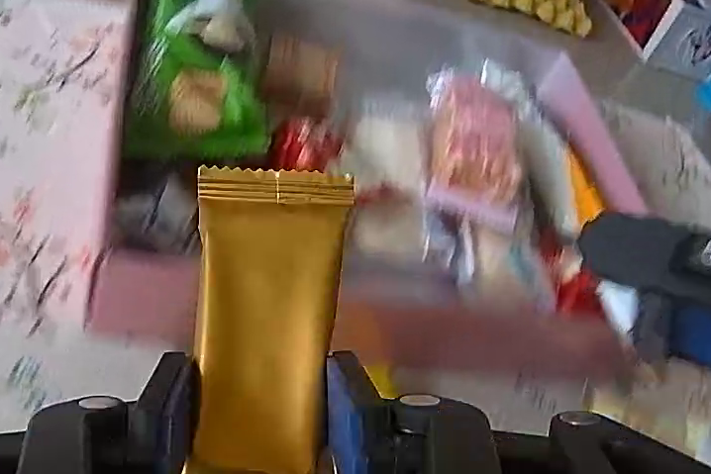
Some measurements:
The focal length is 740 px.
<question>Suppose the image is a map with north at the top. Is the green packet @ (194,96) north of the gold bar packet @ (271,230)?</question>
<answer>yes</answer>
<question>A laser rangefinder at the camera fires one pulse that strikes both the gold bar packet @ (271,230) and the green packet @ (194,96). Does the reflection off the gold bar packet @ (271,230) come back earlier?</question>
<answer>yes</answer>
<question>If the gold bar packet @ (271,230) and the green packet @ (194,96) swapped places, would the gold bar packet @ (271,230) end up farther from the camera than it is now?</question>
<answer>yes</answer>
<question>If each object's y is its pixel distance from the top edge of the image, which is farther from zero, the gold bar packet @ (271,230) or the green packet @ (194,96)?</question>
<answer>the gold bar packet</answer>
